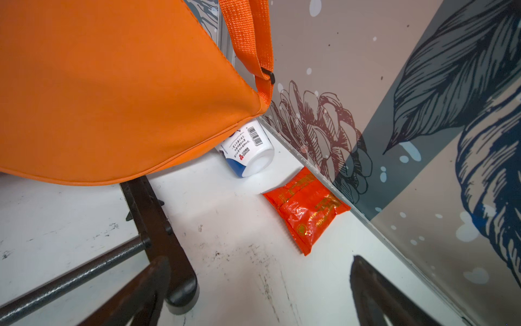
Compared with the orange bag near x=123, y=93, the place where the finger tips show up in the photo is lower.
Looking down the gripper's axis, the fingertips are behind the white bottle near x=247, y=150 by 155 mm.
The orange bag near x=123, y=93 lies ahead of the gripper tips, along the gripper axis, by 71 mm.
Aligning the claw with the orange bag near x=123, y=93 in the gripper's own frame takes 96 mm left and 70 mm up.
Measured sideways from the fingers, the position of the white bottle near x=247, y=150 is 17 mm left.
